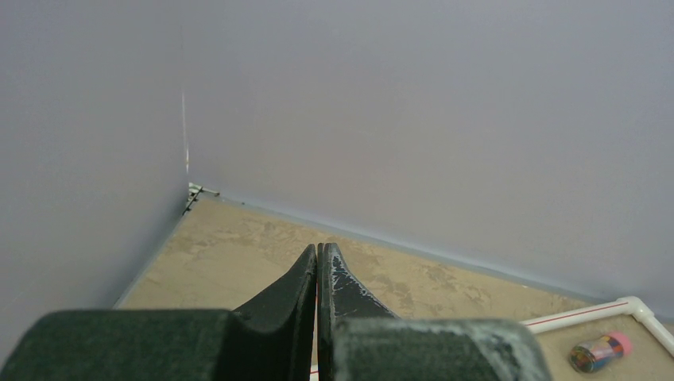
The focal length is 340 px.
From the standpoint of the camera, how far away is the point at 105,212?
451 millimetres

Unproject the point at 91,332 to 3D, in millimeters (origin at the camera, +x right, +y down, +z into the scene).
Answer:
(-23, 13, 31)

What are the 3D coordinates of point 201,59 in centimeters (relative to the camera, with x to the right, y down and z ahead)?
(-21.8, -20.9, 52.5)

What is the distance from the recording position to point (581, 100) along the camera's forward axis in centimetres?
47.9

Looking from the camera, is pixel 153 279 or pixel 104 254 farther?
pixel 153 279

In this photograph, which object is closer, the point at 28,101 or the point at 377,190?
the point at 28,101

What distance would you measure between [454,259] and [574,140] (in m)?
0.316

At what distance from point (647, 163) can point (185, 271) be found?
2.459 ft

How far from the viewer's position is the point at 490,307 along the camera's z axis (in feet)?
2.108

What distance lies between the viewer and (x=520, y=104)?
1.624 ft

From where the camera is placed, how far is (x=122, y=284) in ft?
1.713

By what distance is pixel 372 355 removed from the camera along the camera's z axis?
0.100 feet

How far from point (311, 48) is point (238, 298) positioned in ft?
1.301

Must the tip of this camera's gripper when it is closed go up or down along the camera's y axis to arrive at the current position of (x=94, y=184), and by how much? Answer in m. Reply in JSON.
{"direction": "up", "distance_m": 0.037}

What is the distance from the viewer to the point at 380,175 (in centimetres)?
61.1

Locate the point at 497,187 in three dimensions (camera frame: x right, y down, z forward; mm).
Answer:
(271, -11, 591)

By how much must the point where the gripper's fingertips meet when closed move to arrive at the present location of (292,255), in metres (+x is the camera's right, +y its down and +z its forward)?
(-0.084, 0.088, 0.476)

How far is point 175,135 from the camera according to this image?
1.921 ft

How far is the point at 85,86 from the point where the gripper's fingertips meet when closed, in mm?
369

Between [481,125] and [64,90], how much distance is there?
1.723 ft

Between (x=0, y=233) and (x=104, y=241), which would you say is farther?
(x=104, y=241)

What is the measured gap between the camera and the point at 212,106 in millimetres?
575

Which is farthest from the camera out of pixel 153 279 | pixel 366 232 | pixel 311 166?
pixel 366 232

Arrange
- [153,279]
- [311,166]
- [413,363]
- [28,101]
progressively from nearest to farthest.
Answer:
1. [413,363]
2. [28,101]
3. [153,279]
4. [311,166]

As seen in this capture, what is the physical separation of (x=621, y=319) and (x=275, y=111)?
2.617 feet

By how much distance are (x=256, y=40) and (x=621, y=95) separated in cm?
52.0

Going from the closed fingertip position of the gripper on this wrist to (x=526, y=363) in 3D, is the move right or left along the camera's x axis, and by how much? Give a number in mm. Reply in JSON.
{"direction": "right", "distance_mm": 24}
